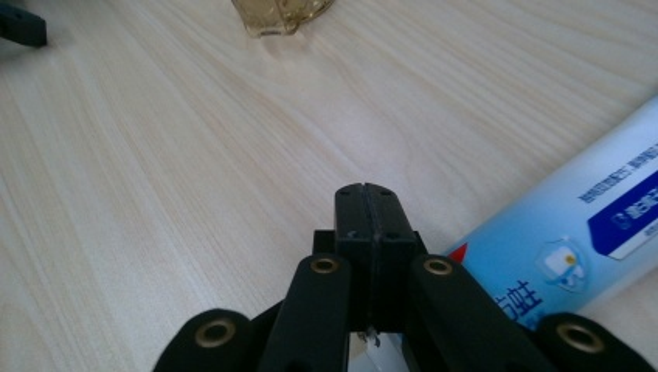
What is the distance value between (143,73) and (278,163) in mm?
117

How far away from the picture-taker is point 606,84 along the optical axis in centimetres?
16.1

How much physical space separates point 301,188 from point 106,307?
100 mm

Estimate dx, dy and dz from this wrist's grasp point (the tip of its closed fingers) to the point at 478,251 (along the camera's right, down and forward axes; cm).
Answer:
(4.3, 1.6, 0.4)

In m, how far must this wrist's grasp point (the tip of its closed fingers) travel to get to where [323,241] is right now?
0.025

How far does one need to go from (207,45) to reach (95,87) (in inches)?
2.95

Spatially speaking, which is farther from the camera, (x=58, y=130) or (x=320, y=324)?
(x=58, y=130)

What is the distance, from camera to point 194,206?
0.163 metres

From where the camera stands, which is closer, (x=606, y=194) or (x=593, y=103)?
(x=606, y=194)

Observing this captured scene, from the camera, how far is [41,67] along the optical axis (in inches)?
8.97

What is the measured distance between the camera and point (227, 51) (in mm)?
207

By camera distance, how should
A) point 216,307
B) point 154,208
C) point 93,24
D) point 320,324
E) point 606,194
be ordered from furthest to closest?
1. point 93,24
2. point 154,208
3. point 216,307
4. point 606,194
5. point 320,324

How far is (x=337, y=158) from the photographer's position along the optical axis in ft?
0.535

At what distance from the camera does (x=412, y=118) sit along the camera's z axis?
167 mm

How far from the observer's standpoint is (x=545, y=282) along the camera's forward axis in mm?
103

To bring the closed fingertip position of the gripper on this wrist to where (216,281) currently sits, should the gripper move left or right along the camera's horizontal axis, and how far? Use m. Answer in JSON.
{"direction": "left", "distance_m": 0.057}

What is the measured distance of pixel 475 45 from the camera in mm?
182

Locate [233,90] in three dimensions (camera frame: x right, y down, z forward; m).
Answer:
(-0.054, -0.054, 0.192)

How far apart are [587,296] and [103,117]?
245 millimetres

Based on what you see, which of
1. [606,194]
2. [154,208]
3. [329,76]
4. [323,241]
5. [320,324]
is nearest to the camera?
[320,324]

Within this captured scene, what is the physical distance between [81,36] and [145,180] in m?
0.145

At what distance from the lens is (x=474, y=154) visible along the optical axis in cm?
15.4

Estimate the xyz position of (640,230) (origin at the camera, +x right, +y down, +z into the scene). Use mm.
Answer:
(97, 14, 104)

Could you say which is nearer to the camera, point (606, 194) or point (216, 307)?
point (606, 194)

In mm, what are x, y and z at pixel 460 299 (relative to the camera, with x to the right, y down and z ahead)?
(23, 20, 60)

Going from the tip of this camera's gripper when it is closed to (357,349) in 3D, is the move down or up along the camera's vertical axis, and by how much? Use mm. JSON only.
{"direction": "down", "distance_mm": 44}

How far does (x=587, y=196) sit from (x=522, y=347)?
0.089 metres
